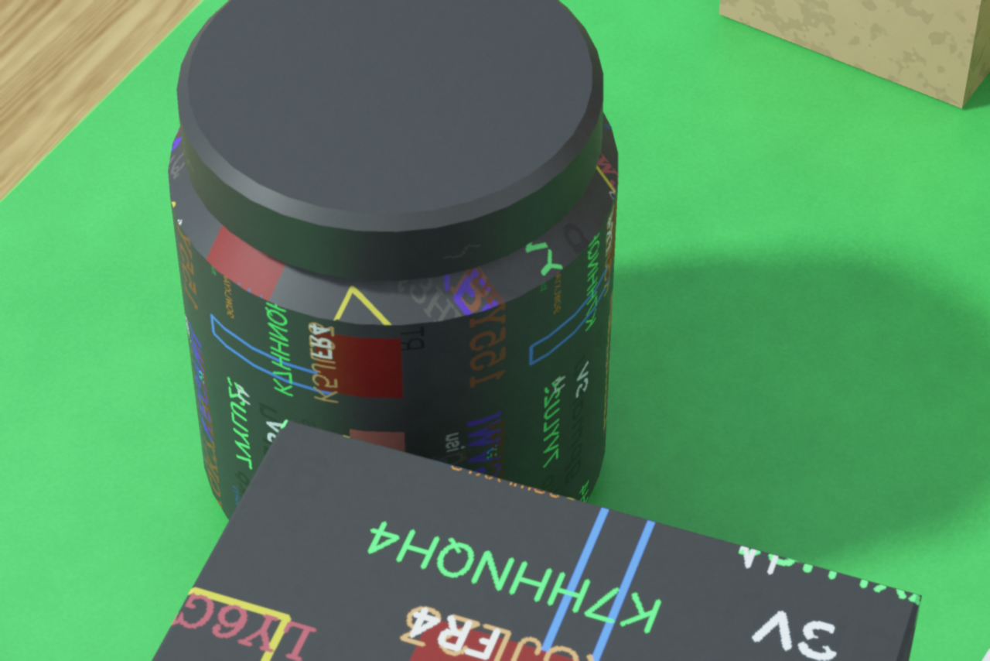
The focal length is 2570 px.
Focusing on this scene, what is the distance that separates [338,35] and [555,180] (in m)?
0.05

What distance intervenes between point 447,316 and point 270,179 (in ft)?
0.12

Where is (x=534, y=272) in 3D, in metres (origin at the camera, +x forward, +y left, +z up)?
(0.418, -0.006, 0.009)

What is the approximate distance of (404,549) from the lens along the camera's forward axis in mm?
395

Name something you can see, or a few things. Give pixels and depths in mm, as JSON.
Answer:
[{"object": "jar", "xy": [398, 234], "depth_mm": 402}]

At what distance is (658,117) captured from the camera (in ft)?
1.84

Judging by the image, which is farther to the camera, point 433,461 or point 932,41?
point 932,41

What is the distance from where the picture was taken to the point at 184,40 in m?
0.58

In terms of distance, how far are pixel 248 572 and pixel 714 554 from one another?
0.234ft

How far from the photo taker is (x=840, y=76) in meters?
0.57

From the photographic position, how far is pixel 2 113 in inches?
68.76

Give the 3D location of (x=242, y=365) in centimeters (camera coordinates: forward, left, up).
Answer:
(43.4, 4.3, -0.6)

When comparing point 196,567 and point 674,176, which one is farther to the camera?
point 674,176

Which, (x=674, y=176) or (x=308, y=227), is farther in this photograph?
(x=674, y=176)

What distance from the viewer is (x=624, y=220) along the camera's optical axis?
21.21 inches

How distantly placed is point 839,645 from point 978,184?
0.618ft

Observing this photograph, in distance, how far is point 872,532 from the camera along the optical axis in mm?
481

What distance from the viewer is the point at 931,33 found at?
55.3 centimetres
